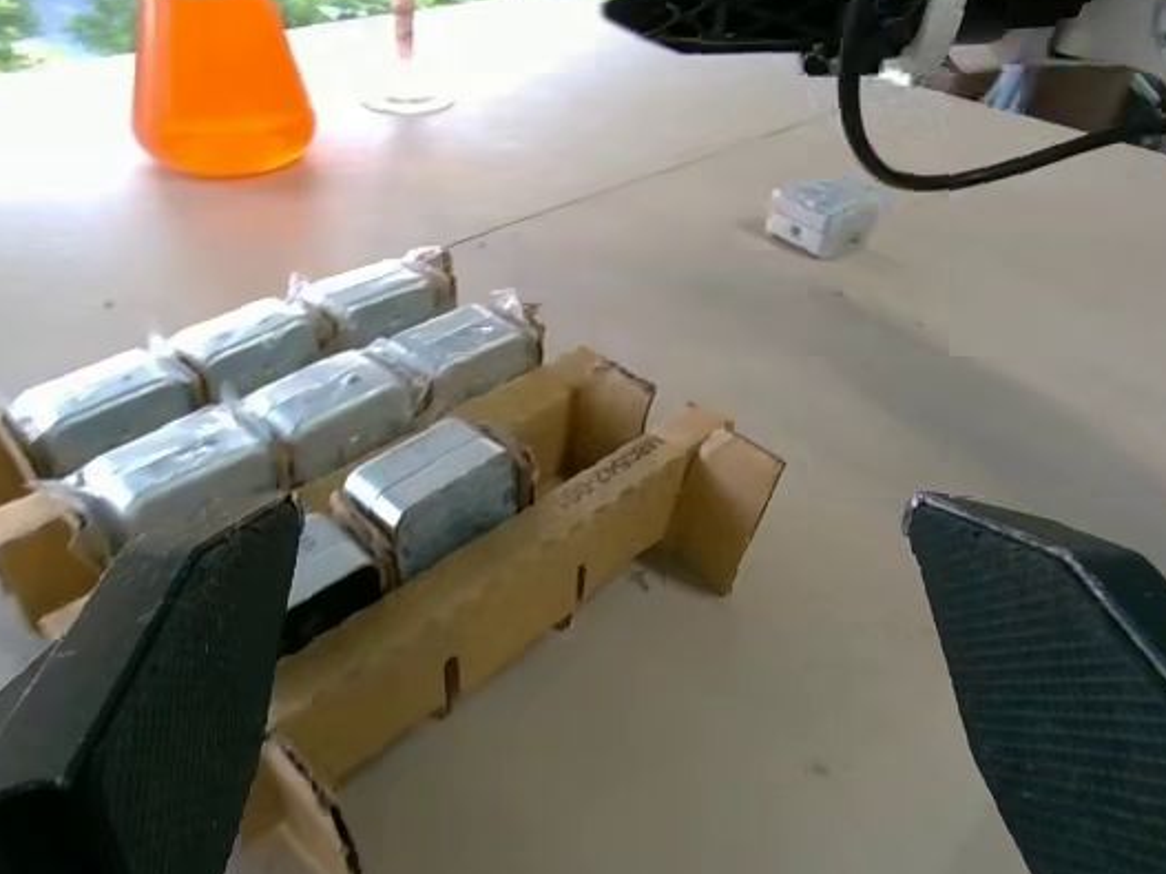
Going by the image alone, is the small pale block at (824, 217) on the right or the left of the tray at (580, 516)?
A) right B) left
A

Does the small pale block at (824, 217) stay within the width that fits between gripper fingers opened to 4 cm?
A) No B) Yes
A

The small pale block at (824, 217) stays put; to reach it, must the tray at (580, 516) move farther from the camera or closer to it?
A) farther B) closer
A

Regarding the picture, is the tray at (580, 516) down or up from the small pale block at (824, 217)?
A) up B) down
B

